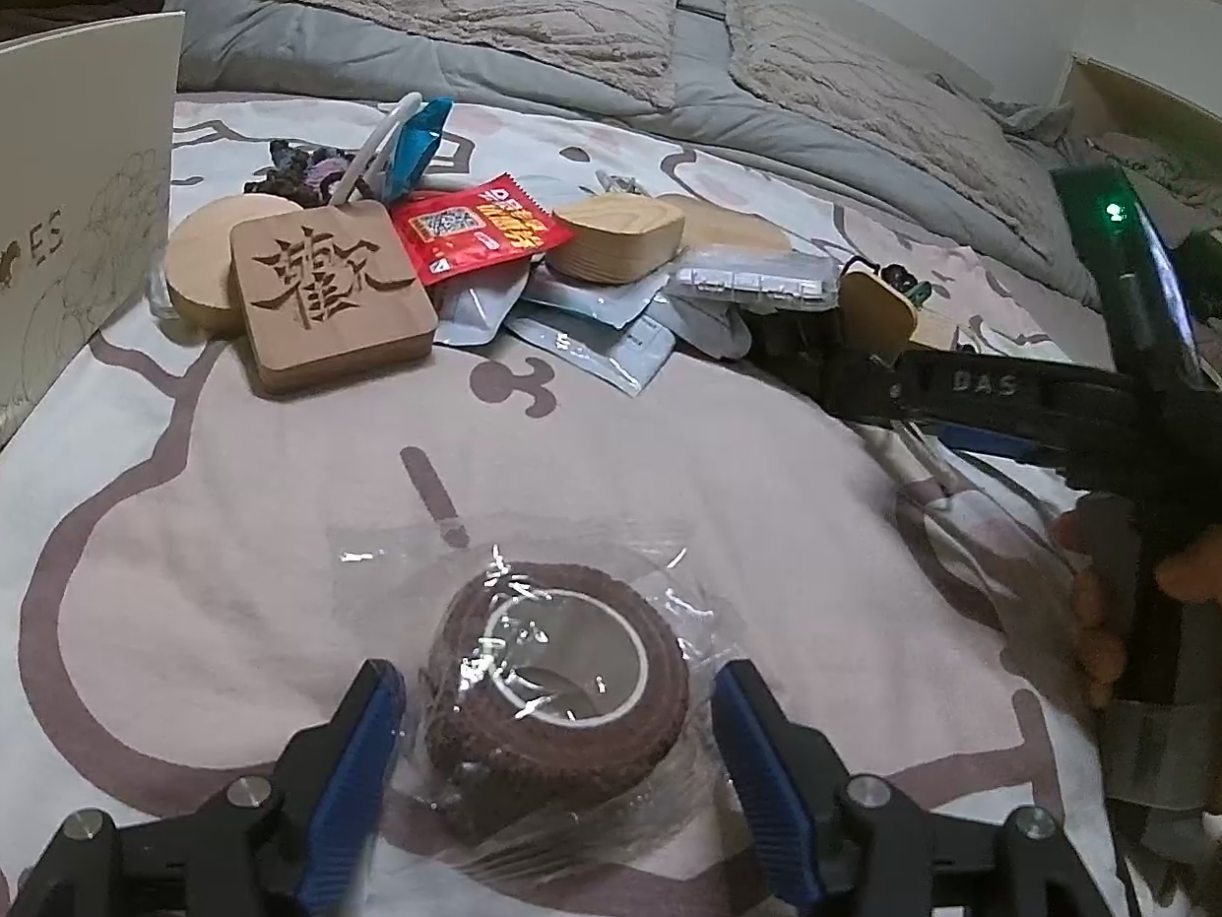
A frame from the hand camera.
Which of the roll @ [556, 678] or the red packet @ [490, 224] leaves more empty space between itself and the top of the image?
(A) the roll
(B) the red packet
A
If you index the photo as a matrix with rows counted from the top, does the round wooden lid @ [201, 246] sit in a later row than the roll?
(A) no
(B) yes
A
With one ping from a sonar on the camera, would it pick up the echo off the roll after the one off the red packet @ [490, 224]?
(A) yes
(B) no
B
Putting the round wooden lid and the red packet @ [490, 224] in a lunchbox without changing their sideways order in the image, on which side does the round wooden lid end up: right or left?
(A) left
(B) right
A
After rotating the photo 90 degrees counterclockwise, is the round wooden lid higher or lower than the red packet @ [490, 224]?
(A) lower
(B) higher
A
